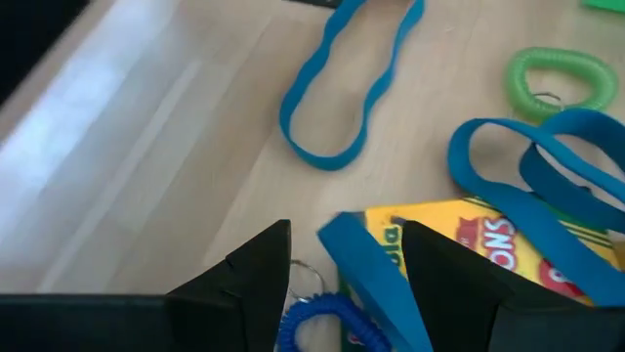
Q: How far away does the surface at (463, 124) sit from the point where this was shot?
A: That's 17.3 centimeters.
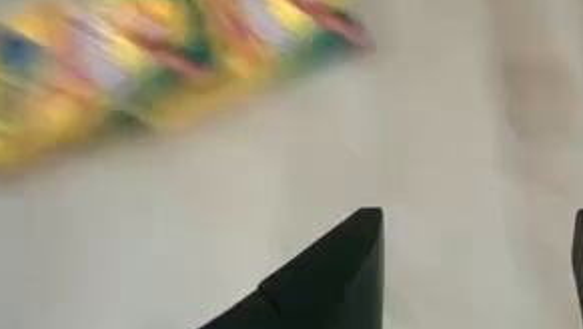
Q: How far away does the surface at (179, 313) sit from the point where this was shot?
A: That's 25.7 centimeters.
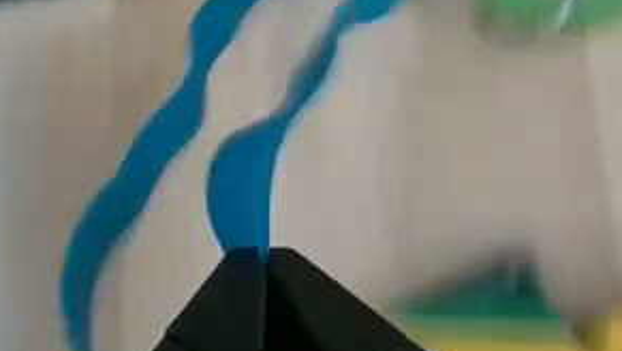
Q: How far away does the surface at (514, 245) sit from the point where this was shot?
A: That's 18.9 centimeters.
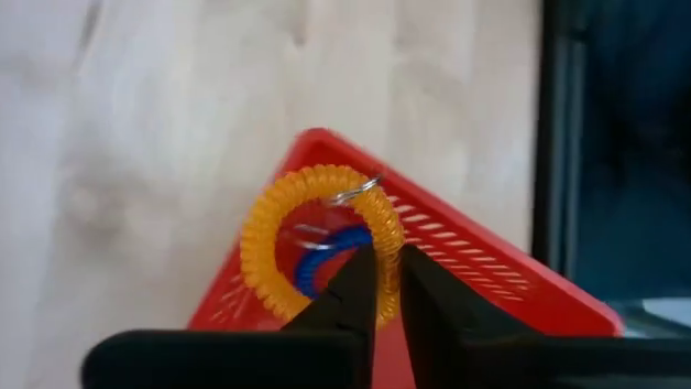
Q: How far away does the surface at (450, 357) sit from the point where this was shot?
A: That's 6.0 centimeters.
